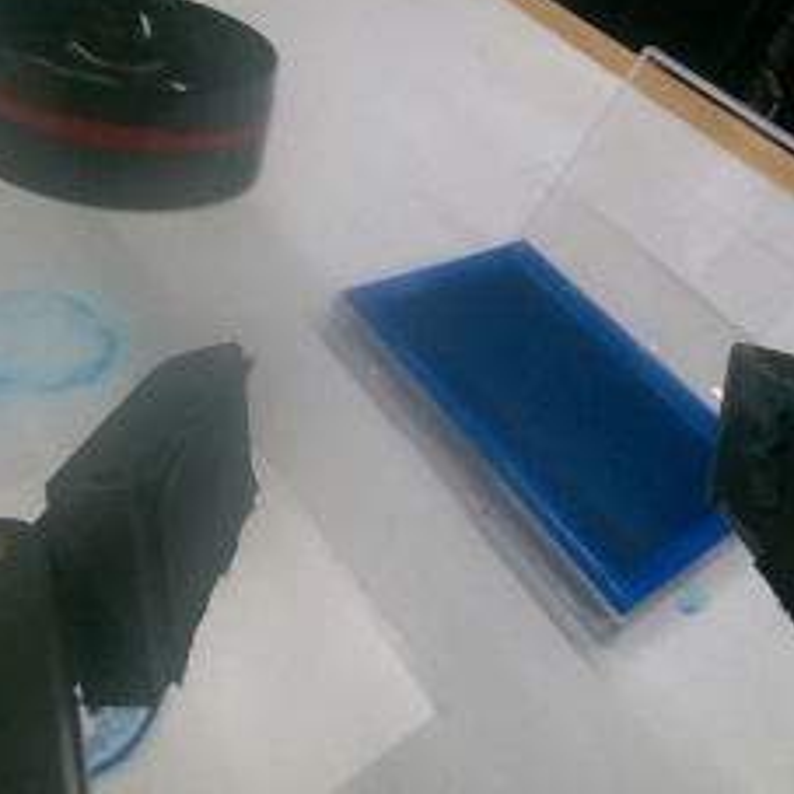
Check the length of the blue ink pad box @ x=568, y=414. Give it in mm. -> The real-world length of the blue ink pad box @ x=568, y=414 comes to approximately 129 millimetres.
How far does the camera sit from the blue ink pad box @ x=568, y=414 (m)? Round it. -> The distance from the camera to the blue ink pad box @ x=568, y=414 is 0.24 metres.
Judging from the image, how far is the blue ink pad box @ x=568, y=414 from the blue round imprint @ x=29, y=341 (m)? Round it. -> In the real scene, the blue ink pad box @ x=568, y=414 and the blue round imprint @ x=29, y=341 are separated by 0.17 metres, point to point.
